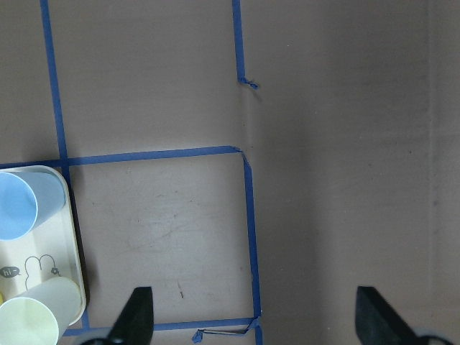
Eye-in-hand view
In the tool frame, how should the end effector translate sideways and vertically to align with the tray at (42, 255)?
left by 0.272 meters, then down by 0.085 meters
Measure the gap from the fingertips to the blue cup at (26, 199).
0.394 meters
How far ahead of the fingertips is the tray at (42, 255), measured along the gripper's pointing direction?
0.287 meters
